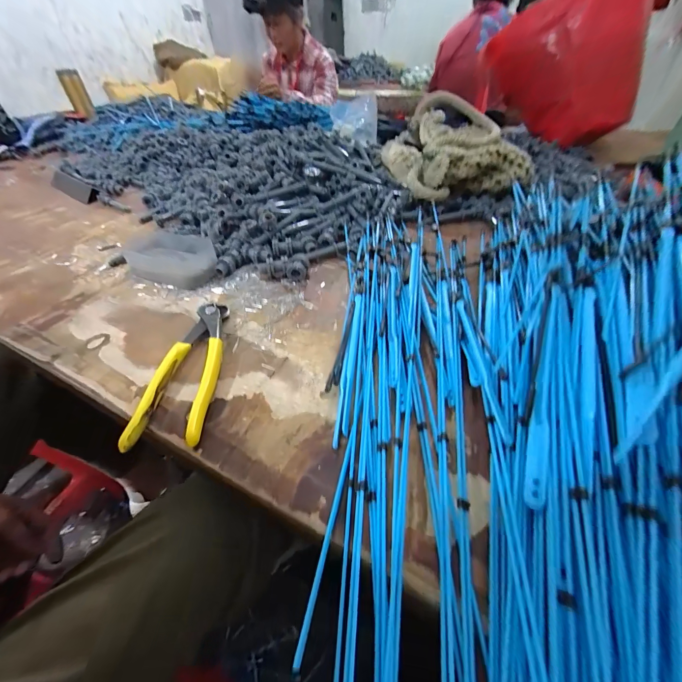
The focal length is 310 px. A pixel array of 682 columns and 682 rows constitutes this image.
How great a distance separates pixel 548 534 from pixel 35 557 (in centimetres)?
51.1

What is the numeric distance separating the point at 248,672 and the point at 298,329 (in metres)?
0.855

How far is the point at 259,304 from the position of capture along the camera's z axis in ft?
1.174

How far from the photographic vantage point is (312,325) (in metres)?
0.324

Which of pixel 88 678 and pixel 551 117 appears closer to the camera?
pixel 88 678

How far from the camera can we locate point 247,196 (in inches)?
18.91

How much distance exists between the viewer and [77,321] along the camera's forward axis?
357mm

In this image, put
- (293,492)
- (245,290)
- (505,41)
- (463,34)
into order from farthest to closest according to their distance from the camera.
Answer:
(463,34)
(505,41)
(245,290)
(293,492)

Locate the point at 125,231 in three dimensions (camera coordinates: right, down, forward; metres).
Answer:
(-0.370, -0.187, 0.538)

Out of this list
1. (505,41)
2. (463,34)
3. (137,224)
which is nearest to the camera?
(137,224)

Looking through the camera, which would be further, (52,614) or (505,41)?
(505,41)

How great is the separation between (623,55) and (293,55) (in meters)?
1.497

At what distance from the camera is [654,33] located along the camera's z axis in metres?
1.093

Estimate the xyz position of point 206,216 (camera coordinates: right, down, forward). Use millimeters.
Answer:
(-206, -190, 481)

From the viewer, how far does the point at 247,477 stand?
21.1 cm

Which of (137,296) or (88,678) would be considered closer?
(88,678)

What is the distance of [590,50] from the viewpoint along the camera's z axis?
1.975 ft

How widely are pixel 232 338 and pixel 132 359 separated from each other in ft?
0.311

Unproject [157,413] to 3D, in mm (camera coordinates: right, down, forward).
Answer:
(-147, 59, 253)

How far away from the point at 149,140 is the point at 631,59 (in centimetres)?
108.9

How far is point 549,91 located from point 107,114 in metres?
1.354

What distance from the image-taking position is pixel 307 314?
1.111 feet

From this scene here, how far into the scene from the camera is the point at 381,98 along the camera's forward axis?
2289 millimetres
